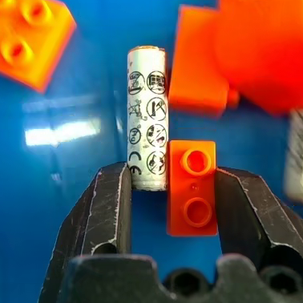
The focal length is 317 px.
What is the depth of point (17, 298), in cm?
10.9
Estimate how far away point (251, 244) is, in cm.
7.6
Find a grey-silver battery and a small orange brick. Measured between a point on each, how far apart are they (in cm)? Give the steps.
Grey-silver battery: at (146, 117), depth ≈ 10.7 cm
Small orange brick: at (191, 188), depth ≈ 10.7 cm
Offset in the image plane ≈ 2.8 cm
Depth offset = 10.7 − 10.7 = 0.0 cm
Distance = √(offset in the image plane² + depth offset²) = √(2.8² + 0.0²) = 2.8 cm
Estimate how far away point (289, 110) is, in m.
0.11
